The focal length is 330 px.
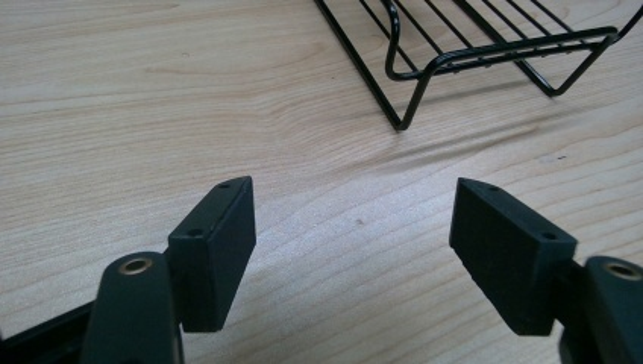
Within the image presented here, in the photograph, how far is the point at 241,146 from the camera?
0.151m

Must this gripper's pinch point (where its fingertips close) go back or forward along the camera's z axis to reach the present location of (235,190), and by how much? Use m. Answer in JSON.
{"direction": "back", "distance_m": 0.026}

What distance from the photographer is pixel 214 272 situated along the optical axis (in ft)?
0.227

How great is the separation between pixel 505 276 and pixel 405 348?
0.052 metres

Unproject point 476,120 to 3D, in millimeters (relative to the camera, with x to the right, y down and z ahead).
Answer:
(84, -33, 177)

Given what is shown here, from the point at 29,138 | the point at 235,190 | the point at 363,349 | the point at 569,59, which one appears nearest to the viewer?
the point at 235,190

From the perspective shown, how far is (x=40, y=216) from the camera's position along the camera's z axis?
123mm

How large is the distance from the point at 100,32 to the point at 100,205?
11.4cm

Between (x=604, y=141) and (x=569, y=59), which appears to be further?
(x=569, y=59)

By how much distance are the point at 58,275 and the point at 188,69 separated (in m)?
0.113

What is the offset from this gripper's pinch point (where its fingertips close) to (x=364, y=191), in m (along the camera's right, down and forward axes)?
(0.009, -0.003, 0.031)

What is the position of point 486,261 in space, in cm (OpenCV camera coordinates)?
(4.2, 2.0, 8.5)

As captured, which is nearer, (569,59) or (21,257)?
(21,257)

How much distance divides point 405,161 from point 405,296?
0.063 metres

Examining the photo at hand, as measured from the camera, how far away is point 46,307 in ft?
0.351

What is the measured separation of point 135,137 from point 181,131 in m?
0.019

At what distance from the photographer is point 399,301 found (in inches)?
4.75

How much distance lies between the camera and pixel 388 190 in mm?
147

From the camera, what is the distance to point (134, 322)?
0.051m

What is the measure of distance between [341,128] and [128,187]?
9.8 centimetres

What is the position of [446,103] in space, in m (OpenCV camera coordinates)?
(0.069, -0.044, 0.182)

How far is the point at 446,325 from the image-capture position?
0.118 meters

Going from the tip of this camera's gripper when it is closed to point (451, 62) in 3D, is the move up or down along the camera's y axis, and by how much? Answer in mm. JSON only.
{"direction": "up", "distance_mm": 55}

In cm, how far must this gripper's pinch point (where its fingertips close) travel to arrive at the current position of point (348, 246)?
2.4

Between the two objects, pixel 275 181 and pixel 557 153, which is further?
pixel 557 153

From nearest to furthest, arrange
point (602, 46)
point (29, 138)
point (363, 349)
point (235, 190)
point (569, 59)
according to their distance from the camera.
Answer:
1. point (235, 190)
2. point (363, 349)
3. point (29, 138)
4. point (602, 46)
5. point (569, 59)

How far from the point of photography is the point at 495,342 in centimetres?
11.7
